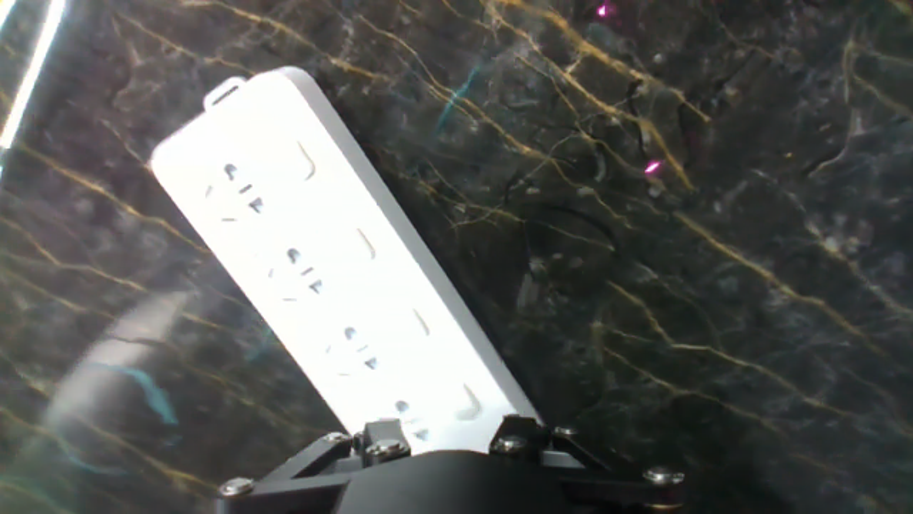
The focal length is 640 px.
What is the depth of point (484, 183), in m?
0.28
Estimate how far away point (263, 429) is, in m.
0.34
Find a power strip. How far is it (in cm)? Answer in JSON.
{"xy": [271, 180], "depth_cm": 25.8}
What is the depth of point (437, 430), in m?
0.29
